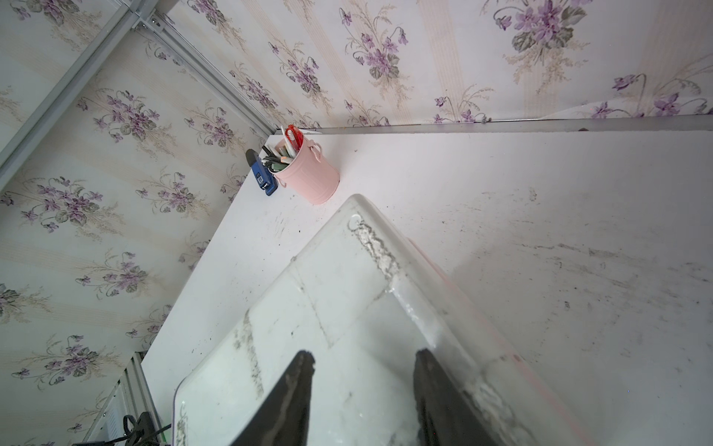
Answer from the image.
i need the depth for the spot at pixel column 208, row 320 58.2 cm.
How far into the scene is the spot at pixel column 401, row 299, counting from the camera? 11.0 cm.
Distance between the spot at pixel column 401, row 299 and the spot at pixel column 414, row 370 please 2.6 cm.
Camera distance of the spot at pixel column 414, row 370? 9.7 cm.
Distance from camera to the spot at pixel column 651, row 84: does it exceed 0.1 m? Yes.
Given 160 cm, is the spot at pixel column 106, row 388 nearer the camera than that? Yes.
